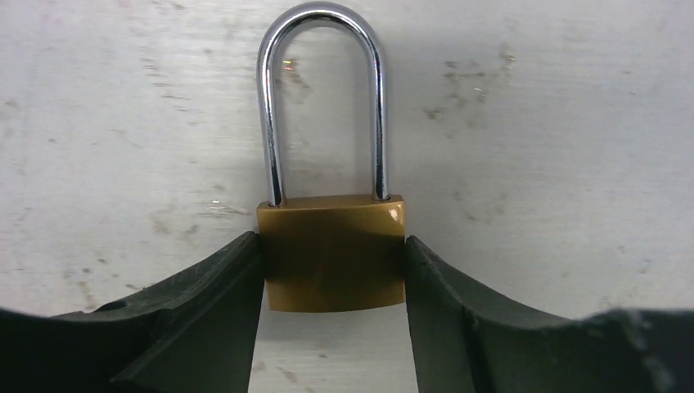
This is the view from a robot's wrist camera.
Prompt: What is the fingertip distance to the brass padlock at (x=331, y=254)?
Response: Looks like 0.011 metres.

